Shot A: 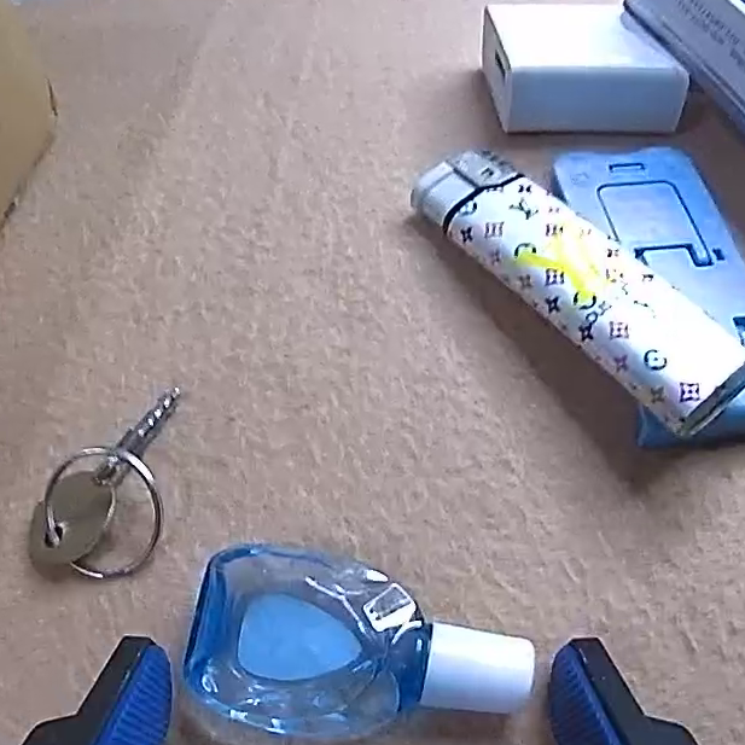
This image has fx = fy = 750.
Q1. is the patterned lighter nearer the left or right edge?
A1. Right

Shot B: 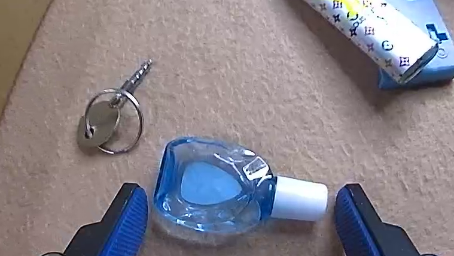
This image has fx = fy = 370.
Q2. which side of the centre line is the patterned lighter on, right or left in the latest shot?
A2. Right

